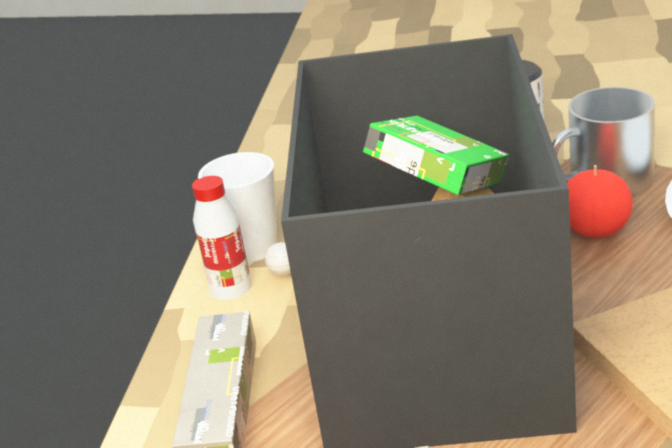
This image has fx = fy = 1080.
Query: Order the box at pixel [435, 154] and the cup at pixel [249, 198] by distance to the camera: which is closest?
Result: The box, I think.
Query: Give me the depth of the spot at pixel [391, 201].
Result: 108.7 cm or so.
Query: Check: the ball at pixel [278, 260] nearer than 300 cm to camera?
Result: Yep.
Query: Compared with the spot at pixel [497, 318], is the spot at pixel [610, 275] farther from the camera?
Result: Yep.
